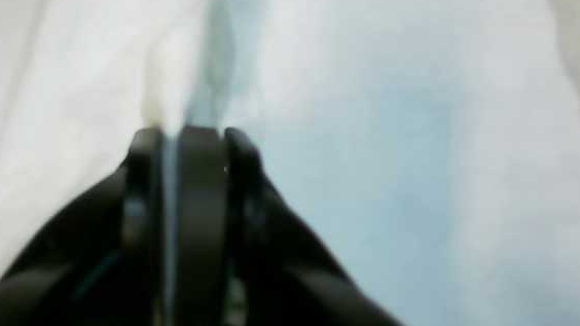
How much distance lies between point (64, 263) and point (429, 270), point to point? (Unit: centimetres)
About 11.9 cm, straight-line.
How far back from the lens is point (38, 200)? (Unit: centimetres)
Roughly 13.9 cm from the viewpoint.
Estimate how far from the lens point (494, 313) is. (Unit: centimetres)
Around 17.1 cm.
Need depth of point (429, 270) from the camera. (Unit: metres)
The depth is 0.169 m.
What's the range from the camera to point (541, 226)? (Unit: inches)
Roughly 7.1 in.
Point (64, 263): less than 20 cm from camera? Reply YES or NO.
YES
